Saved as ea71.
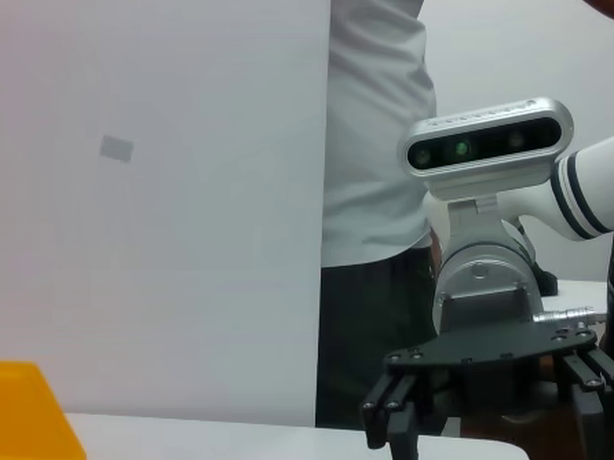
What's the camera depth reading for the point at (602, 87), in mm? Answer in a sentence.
In this image, the depth of the point at (602, 87) is roughly 2684 millimetres.
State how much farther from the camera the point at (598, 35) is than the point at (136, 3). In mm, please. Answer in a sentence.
The point at (598, 35) sits deeper in the scene than the point at (136, 3), by 1862 millimetres.
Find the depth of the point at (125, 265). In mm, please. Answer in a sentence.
The point at (125, 265) is at a depth of 832 millimetres.
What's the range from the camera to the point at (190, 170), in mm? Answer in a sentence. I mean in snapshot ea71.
Looking through the camera, the point at (190, 170) is about 820 millimetres away.
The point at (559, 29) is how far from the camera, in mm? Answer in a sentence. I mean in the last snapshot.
The distance from the camera to the point at (559, 29) is 2671 millimetres.
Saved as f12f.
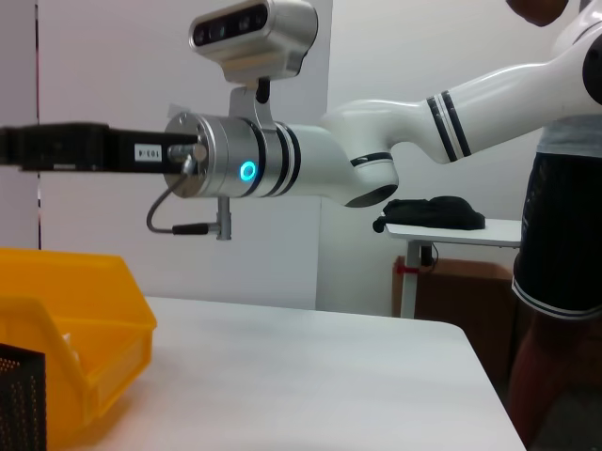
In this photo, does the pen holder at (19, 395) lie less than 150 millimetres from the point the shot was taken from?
no
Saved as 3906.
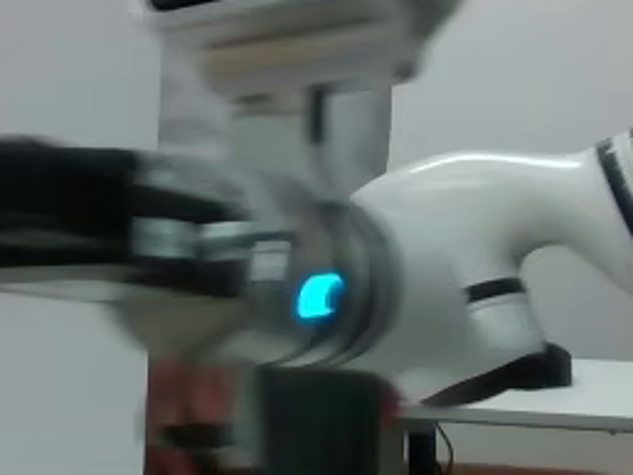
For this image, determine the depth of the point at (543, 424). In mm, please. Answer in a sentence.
The camera sees the point at (543, 424) at a depth of 2035 millimetres.
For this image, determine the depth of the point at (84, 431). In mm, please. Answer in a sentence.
Seen from the camera, the point at (84, 431) lies at a depth of 801 millimetres.
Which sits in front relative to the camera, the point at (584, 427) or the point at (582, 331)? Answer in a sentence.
Of the two, the point at (584, 427) and the point at (582, 331), the one nearest the camera is the point at (584, 427).
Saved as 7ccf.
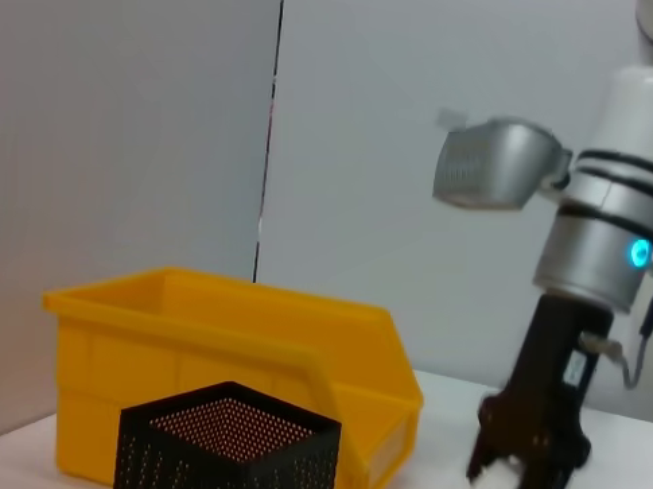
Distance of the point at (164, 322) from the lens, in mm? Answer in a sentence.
Relative to the camera, the point at (164, 322) sits at a depth of 479 millimetres.
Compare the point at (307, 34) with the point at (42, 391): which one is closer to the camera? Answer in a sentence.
In the depth comparison of the point at (307, 34) and the point at (42, 391), the closer one is the point at (42, 391).
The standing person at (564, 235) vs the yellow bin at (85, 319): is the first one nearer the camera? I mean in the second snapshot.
no
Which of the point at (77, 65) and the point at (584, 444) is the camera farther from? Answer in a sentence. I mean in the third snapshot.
Looking at the point at (77, 65) and the point at (584, 444), the one further back is the point at (584, 444).
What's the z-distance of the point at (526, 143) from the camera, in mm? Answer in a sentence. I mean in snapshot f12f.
Along the camera's viewing axis, the point at (526, 143) is 2633 millimetres out.
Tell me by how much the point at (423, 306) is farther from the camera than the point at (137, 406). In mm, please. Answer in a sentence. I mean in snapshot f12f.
Behind the point at (137, 406), at a greater camera distance, sits the point at (423, 306), by 1994 millimetres.
